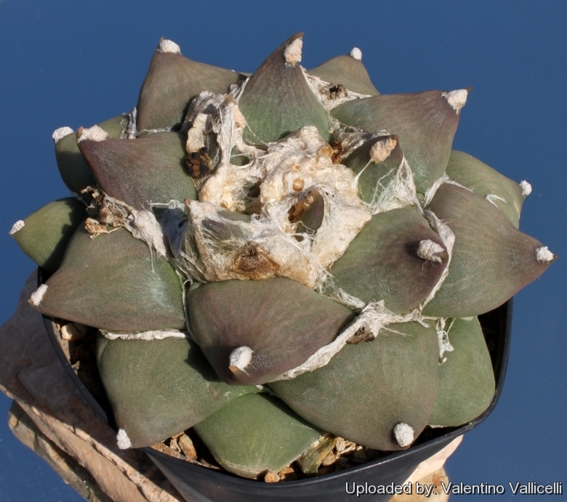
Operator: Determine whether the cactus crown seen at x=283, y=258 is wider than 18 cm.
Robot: No.
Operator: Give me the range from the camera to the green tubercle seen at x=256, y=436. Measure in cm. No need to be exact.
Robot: About 20 cm.
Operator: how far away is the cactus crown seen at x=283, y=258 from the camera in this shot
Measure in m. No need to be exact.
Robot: About 0.19 m.
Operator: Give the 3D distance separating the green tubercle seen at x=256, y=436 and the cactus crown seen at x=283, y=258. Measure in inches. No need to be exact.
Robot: About 2 in.
